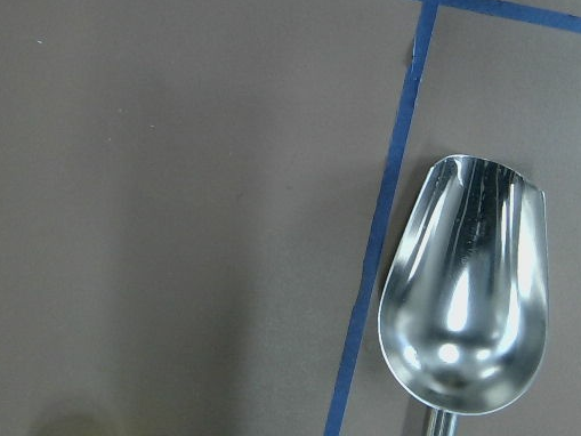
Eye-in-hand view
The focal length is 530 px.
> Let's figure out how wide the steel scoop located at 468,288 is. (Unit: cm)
roughly 9.7 cm
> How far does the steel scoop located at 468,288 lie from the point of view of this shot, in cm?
roughly 32.2 cm
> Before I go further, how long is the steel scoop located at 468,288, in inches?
roughly 6.0 in
